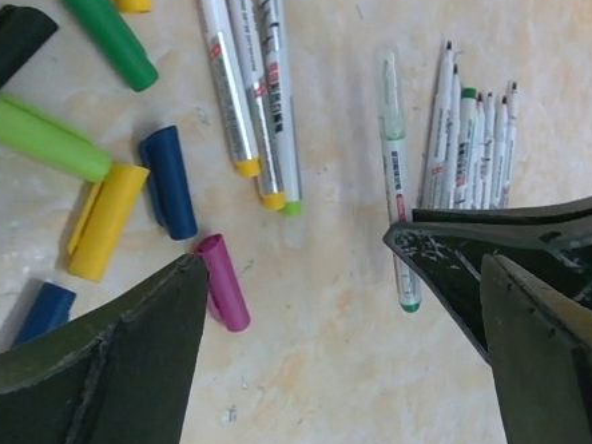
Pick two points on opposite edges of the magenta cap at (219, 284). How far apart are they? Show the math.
Physical size ≈ 4.2 cm
Edges: (204, 239), (235, 332)
Size in pixels = √((235 − 204)² + (332 − 239)²) = 98 px
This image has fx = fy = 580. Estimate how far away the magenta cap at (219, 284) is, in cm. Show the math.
Depth = focal length × physical size ÷ size in pixels = 580 × 4.2 ÷ 98 = 24.9 cm
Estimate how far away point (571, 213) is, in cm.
24.0
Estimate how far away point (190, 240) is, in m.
0.23
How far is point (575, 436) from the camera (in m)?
0.09
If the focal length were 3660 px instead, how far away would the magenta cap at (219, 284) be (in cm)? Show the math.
Depth = focal length × physical size ÷ size in pixels = 3660 × 4.2 ÷ 98 = 156.9 cm
